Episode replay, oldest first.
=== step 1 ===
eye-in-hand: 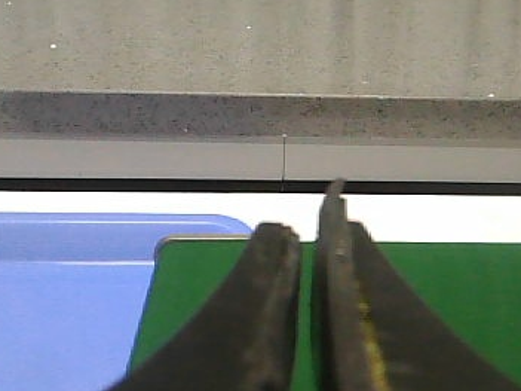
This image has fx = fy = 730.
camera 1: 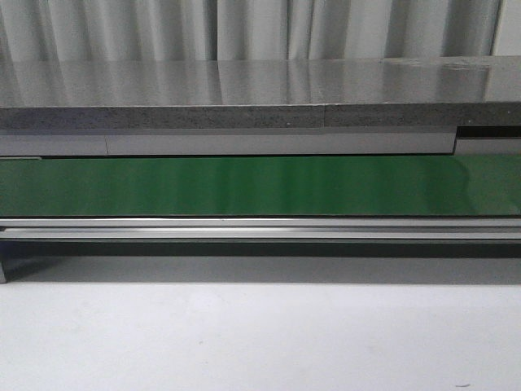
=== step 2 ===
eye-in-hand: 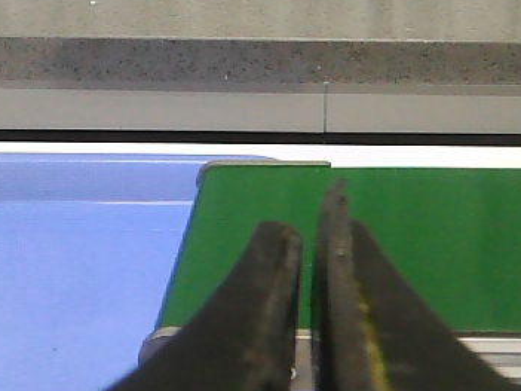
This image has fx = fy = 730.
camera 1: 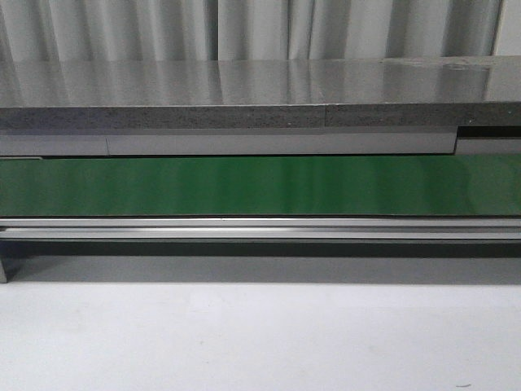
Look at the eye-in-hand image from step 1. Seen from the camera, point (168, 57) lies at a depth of 26.9in.
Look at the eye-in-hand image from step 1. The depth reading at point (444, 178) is 25.1in.
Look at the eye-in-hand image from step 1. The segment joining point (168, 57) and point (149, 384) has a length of 24.8in.
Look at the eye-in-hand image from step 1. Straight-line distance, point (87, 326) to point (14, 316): 2.0in.
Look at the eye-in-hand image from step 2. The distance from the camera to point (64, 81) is 24.2in.
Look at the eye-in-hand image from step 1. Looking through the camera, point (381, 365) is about 3.0in away.
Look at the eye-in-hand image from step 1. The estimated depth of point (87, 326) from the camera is 19.6in.
